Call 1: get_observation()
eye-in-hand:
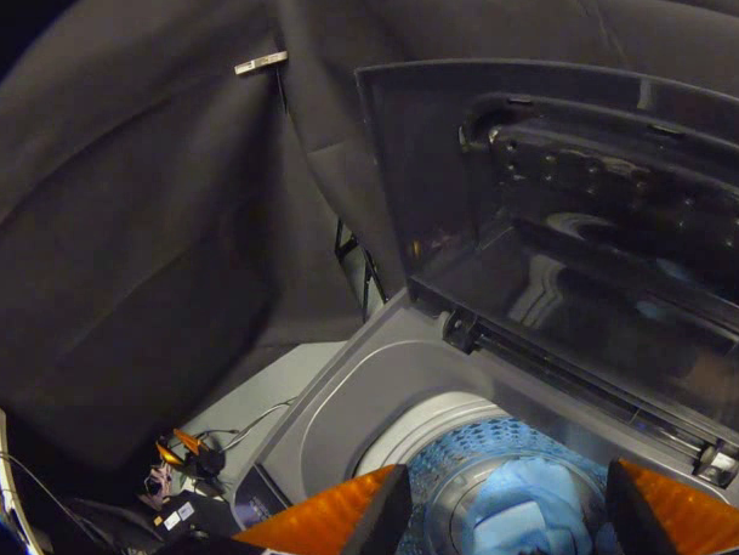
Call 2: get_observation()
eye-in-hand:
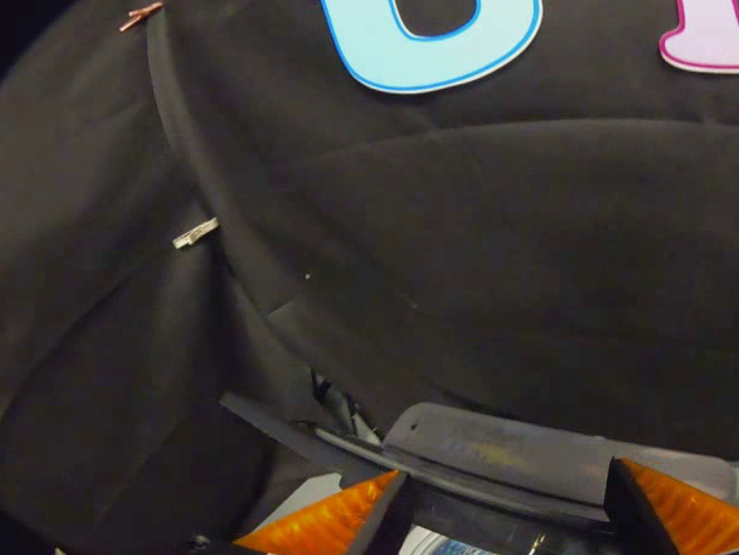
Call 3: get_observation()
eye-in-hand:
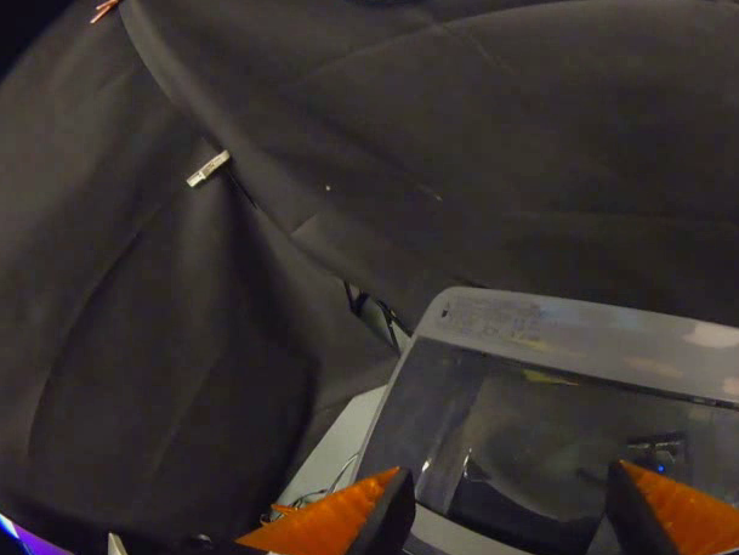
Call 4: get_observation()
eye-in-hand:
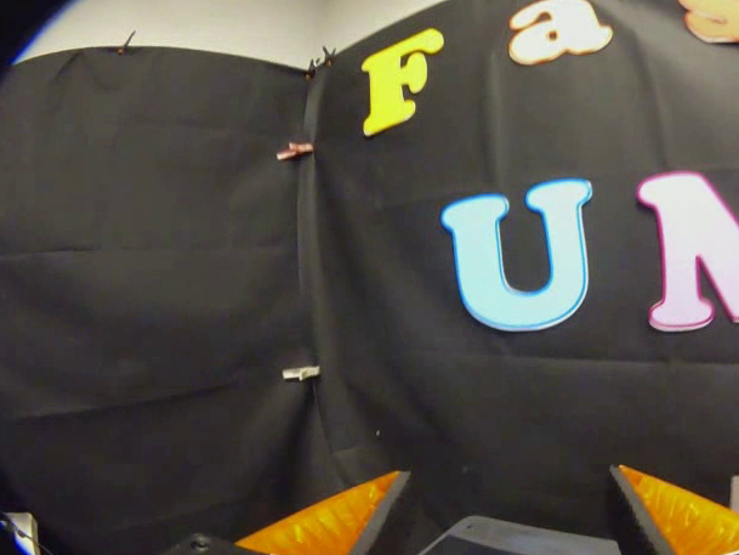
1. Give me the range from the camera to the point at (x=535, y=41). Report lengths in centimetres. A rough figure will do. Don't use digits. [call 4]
Seventy-one centimetres
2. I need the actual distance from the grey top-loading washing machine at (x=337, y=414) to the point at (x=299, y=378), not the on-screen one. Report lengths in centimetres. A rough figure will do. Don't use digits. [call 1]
Ninety-one centimetres
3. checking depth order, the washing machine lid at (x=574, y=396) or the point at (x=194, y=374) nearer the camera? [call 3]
The washing machine lid at (x=574, y=396)
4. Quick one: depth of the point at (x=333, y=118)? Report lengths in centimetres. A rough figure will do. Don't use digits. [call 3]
Sixty-three centimetres
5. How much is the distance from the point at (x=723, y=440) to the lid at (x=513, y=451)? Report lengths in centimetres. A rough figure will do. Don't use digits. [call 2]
Fifty-eight centimetres
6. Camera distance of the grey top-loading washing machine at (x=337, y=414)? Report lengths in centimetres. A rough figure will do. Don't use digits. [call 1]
Thirty-one centimetres
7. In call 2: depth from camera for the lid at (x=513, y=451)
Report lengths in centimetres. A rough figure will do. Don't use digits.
Twenty-nine centimetres
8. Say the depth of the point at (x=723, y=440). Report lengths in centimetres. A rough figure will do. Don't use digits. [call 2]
Forty-six centimetres
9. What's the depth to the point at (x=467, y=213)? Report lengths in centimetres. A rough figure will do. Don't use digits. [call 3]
Sixty-five centimetres
